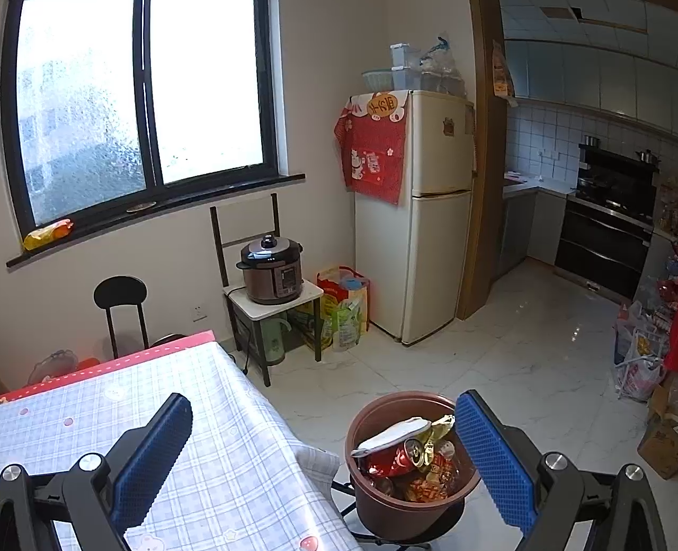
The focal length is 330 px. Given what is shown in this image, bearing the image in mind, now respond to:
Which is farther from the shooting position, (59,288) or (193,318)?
(193,318)

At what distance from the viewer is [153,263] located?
1.36 metres

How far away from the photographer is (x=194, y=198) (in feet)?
4.60

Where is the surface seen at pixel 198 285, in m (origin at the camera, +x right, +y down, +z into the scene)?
(-0.716, 0.045, 1.559)

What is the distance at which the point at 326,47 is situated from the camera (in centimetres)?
151.2

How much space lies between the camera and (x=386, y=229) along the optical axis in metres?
1.67

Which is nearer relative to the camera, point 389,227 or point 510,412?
point 510,412

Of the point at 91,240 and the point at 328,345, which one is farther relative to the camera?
the point at 328,345

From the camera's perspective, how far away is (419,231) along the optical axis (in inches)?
59.67

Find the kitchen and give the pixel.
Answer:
[603,171]

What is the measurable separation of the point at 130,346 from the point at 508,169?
3.83 metres

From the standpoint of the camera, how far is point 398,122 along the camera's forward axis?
138.3 cm

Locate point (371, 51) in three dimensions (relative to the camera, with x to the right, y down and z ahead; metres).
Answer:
(0.217, -1.394, 1.674)

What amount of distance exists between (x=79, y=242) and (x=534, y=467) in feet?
5.14

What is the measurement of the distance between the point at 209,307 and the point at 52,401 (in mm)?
1154

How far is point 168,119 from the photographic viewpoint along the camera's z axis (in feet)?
4.25

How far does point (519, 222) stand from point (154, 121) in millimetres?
2792

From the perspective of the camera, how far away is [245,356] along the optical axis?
1730mm
